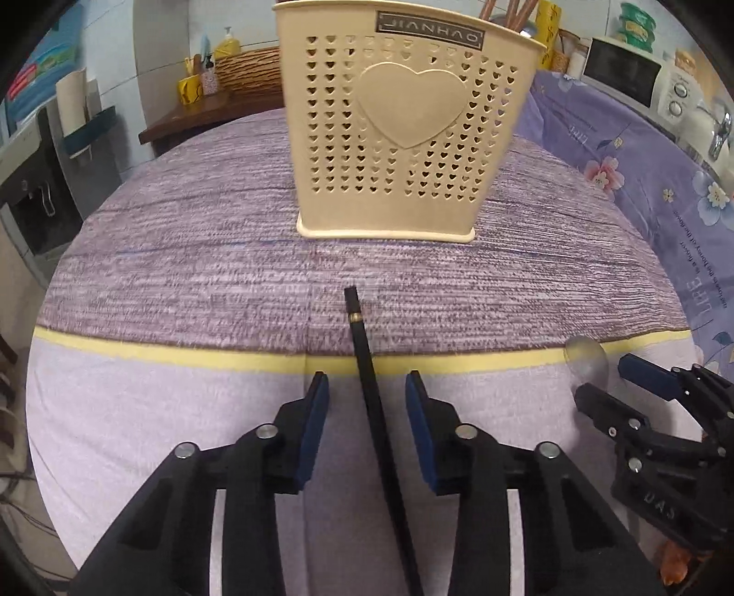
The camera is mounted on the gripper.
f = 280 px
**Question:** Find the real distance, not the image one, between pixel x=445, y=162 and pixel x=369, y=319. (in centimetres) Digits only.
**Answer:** 10.2

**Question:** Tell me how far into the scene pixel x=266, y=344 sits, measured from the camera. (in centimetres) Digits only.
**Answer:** 13.8

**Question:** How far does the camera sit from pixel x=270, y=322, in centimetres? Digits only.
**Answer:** 14.6

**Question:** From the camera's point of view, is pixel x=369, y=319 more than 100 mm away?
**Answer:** yes

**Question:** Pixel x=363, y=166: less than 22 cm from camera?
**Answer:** yes

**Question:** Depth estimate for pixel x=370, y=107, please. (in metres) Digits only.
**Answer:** 0.115

